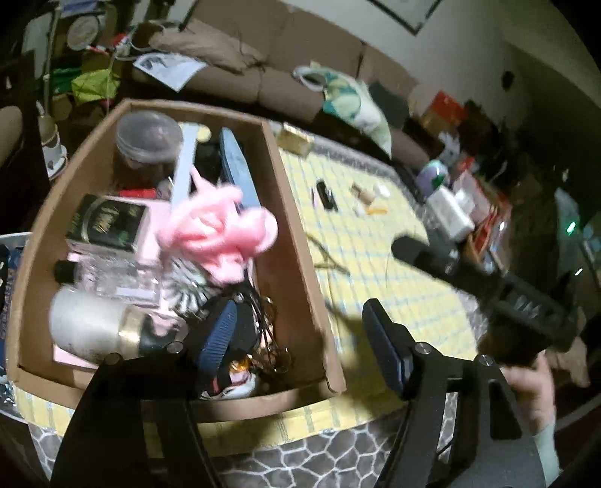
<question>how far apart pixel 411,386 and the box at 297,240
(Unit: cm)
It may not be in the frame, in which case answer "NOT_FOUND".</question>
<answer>Best guess: 15 centimetres.</answer>
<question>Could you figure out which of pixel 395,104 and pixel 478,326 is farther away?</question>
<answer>Farther: pixel 395,104</answer>
